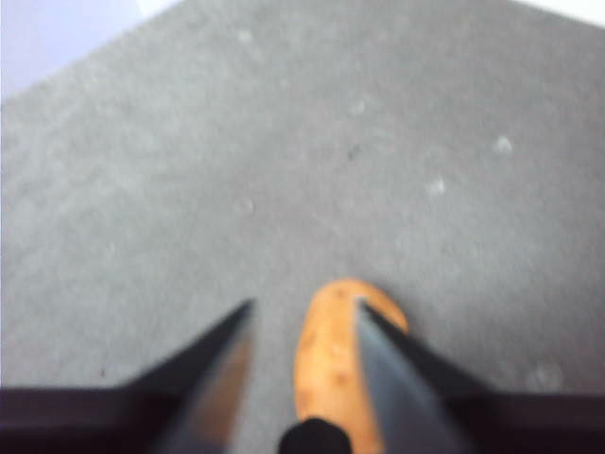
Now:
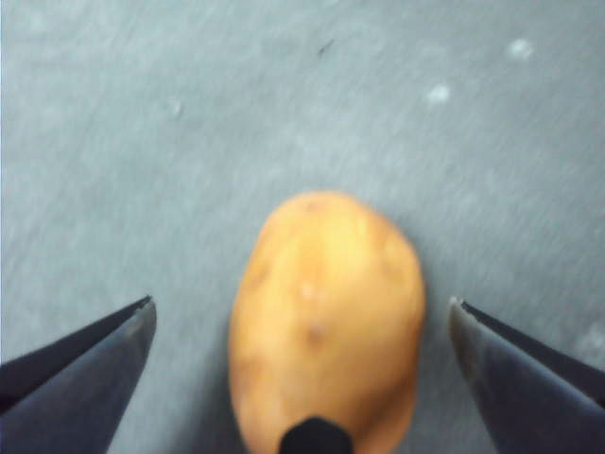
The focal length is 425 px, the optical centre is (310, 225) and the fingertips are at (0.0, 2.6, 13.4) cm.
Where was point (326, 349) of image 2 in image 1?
[347, 384]
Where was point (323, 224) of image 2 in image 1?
[347, 306]
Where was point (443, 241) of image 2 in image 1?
[437, 303]
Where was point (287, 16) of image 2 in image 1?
[326, 127]
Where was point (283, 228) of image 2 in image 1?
[322, 307]
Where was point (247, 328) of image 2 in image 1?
[303, 371]
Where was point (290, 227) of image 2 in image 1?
[327, 307]
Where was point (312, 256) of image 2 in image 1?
[339, 329]
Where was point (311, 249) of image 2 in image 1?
[339, 324]
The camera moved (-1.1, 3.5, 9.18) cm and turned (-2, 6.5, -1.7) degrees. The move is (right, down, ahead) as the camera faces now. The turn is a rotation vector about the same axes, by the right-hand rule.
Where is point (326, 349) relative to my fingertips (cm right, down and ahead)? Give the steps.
Same point in image 1: (347, 384)
Lens distortion: small
Without the rotation = (347, 384) rotated by (2, -6.5, 1.7) degrees = (294, 367)
Parallax in x = 294 − 326 = -32 px
Pixels from centre = 294 − 310 = -16 px
Depth = (focal length × move right − pixels from centre × move ahead) / parallax = (425 × (-1.1) − (-16) × 9.18) / (-32) = (-467.5 − (-146.88)) / (-32) = -320.62 / (-32) = 10.0 cm
Right of the camera = (x − centre x) × depth / focal length = (326 − 310) × 10.0 / 425 = 0.4 cm
Down from the camera = (y − centre y) × depth / focal length = (349 − 225) × 10.0 / 425 = 2.9 cm
From the fingertips = (right, down, depth) − fingertips = (0.4, 2.9, 10.0) − (0.0, 2.6, 13.4) = (0.4, 0.3, -3.4) cm
Between the fingers? maybe
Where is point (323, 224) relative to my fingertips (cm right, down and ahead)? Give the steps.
Same point in image 1: (347, 306)
Lens distortion: small
Without the rotation = (347, 306) rotated by (2, -6.5, 1.7) degrees = (296, 291)
Parallax in y = 291 − 224 = 67 px
Pixels from centre = 291 − 225 = 66 px
Depth = (focal length × move down − pixels from centre × move ahead) / parallax = (425 × 3.5 − 66 × 9.18) / 67 = (1487.5 − 605.88) / 67 = 881.62 / 67 = 13.2 cm
Right of the camera = (x − centre x) × depth / focal length = (323 − 310) × 13.2 / 425 = 0.4 cm
Down from the camera = (y − centre y) × depth / focal length = (224 − 225) × 13.2 / 425 = 0.0 cm
From the fingertips = (right, down, depth) − fingertips = (0.4, 0.0, 13.2) − (0.0, 2.6, 13.4) = (0.4, -2.6, -0.2) cm
Between the fingers? no
